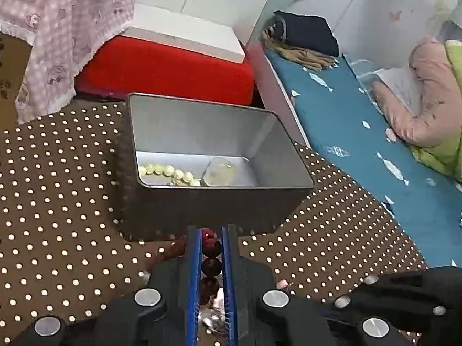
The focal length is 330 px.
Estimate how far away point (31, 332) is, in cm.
6.2
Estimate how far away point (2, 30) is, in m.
0.608
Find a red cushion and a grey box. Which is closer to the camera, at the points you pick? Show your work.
Red cushion: at (126, 64), depth ≈ 125.8 cm
Grey box: at (181, 132), depth ≈ 29.8 cm
Depths: 29.8 < 125.8
Answer: grey box
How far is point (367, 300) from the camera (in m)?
0.166
